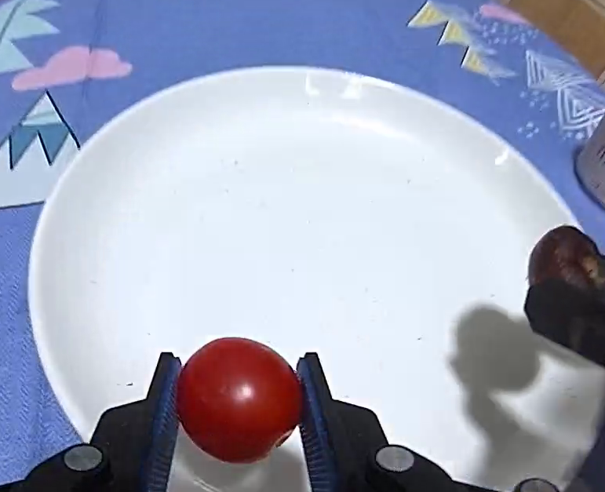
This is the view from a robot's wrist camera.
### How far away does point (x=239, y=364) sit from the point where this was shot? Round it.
10 centimeters

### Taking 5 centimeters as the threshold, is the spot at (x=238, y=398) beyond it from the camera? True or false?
true

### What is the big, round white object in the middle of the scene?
It is a white plate.

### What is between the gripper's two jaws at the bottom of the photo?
A round, shiny red tomato is between the jaws.

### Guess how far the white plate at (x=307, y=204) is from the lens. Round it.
24 centimeters

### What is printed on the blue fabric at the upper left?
It has a pink cloud and pointed mountain shapes with pale peaks.

